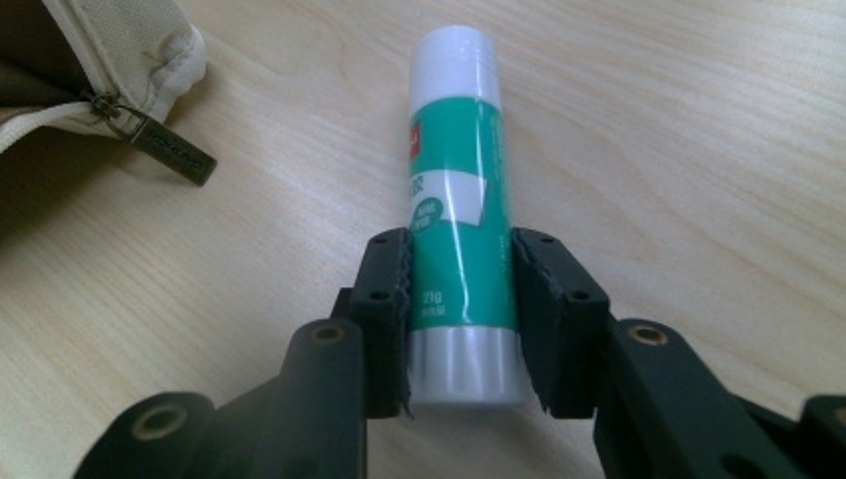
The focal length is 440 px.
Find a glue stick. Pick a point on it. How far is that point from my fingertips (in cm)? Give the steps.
Where the fingertips would meet: at (456, 264), depth ≈ 11.2 cm
Glue stick: at (465, 364), depth ≈ 7.8 cm
Ahead = object depth − fingertip depth = 7.8 − 11.2 = -3.4 cm
Right of the fingertips ≈ -0.1 cm
Down from the fingertips ≈ 1.6 cm
Straight-line distance = √(ahead² + right² + down²) = √((-3.4)² + (-0.1)² + 1.6²) = 3.8 cm
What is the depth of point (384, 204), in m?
0.127
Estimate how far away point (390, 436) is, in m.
0.101
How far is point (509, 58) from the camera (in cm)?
14.9
